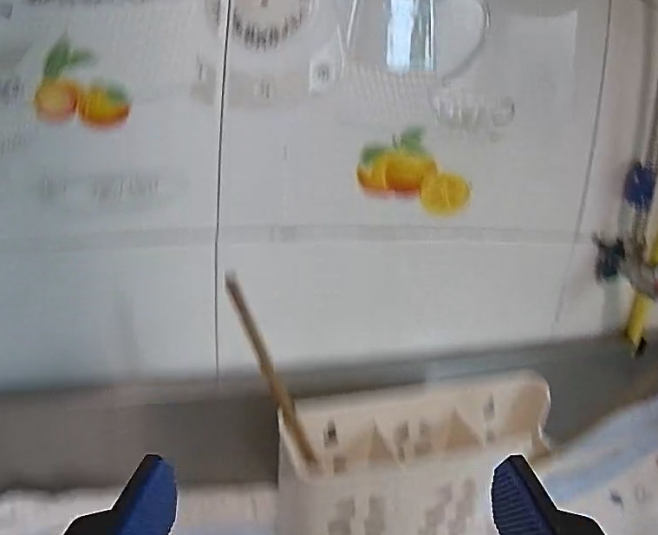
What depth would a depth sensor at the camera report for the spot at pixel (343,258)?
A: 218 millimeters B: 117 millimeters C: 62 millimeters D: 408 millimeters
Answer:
D
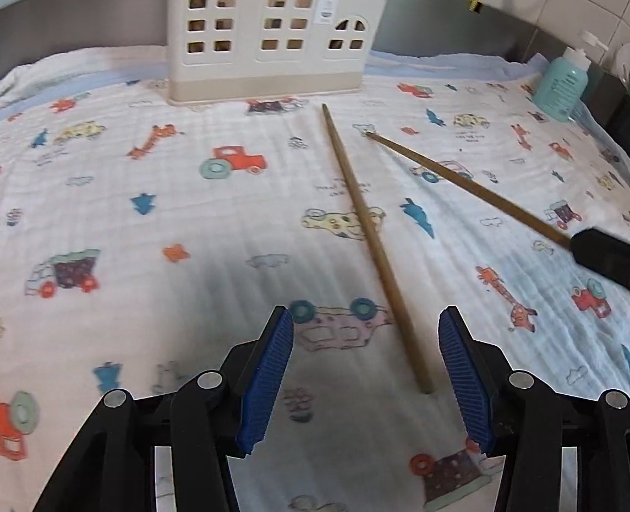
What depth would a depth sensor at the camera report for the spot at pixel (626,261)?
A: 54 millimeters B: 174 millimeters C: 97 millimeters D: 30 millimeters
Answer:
C
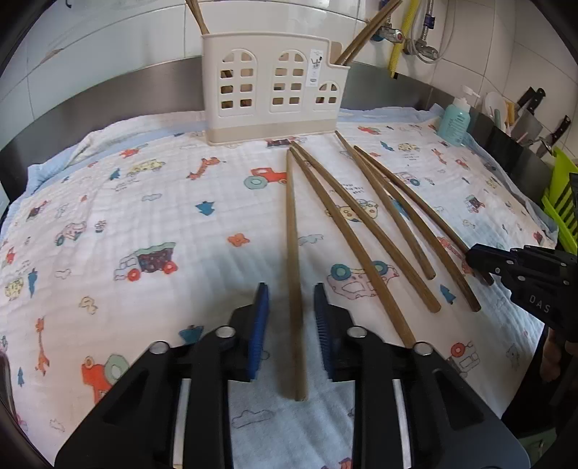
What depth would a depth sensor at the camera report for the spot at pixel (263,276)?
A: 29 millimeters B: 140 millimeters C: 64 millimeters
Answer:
B
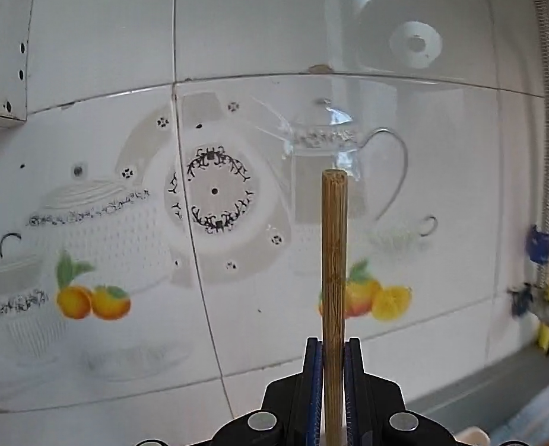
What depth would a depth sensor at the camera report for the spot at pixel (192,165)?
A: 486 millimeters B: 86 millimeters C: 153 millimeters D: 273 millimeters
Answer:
D
